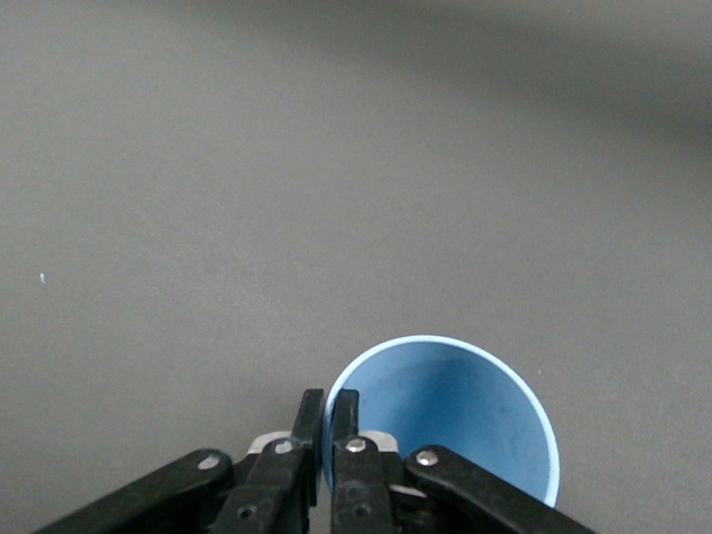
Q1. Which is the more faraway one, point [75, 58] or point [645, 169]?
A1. point [75, 58]

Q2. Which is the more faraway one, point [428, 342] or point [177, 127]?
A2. point [177, 127]

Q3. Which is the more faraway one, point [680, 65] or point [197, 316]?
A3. point [680, 65]

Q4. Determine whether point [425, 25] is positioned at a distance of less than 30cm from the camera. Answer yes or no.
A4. no

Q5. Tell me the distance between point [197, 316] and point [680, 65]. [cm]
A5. approximately 42.8cm

